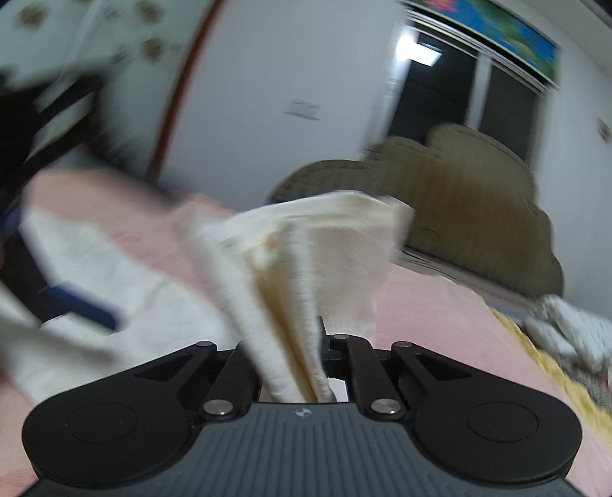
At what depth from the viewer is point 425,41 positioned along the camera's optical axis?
1.19 m

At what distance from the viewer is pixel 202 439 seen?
0.157ft

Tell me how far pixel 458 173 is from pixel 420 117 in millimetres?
367

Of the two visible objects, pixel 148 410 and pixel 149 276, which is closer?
pixel 148 410

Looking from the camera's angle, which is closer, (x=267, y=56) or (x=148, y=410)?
(x=148, y=410)

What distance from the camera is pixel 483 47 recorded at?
1.11 meters

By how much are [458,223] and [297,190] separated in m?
0.88

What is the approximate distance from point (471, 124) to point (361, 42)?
2.553 feet

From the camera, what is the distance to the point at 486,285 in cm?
131.7

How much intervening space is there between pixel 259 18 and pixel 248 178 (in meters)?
1.02

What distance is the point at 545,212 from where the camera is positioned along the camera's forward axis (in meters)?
1.35

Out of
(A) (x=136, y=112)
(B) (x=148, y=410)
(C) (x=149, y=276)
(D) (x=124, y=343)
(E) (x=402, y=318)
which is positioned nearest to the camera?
(B) (x=148, y=410)

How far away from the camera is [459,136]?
127.0 centimetres

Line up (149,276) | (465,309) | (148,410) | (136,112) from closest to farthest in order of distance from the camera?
(148,410) → (149,276) → (465,309) → (136,112)

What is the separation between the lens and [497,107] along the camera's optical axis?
1.25 meters

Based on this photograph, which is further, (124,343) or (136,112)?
(136,112)

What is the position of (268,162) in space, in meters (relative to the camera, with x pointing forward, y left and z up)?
(1.447, 0.202, 0.512)

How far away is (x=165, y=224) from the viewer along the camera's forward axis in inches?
19.98

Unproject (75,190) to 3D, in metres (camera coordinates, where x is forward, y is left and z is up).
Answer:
(0.501, 0.557, 0.163)

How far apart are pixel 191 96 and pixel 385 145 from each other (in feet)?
3.73

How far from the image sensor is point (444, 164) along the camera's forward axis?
51.64 inches

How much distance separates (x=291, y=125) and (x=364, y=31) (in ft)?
2.41

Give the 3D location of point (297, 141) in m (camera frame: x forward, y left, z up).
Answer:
(1.408, 0.049, 0.618)
